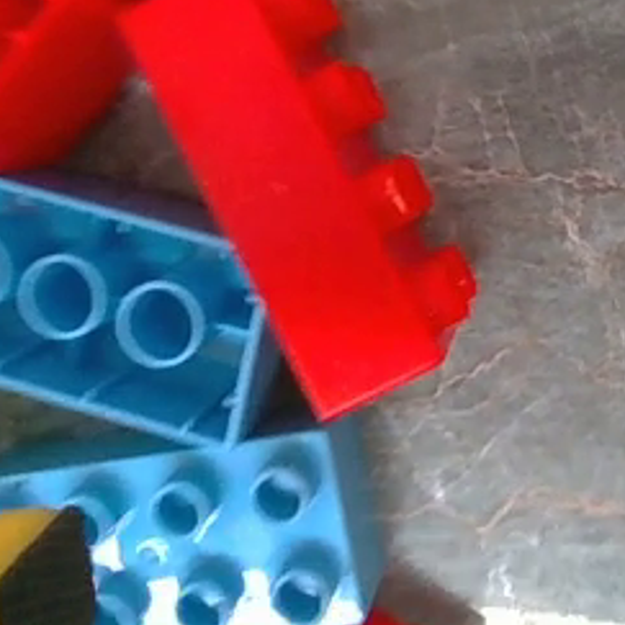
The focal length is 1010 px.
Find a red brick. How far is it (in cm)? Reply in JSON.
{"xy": [294, 186], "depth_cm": 13.8}
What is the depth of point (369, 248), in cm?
13.7
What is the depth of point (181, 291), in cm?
15.1
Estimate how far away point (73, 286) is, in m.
0.16
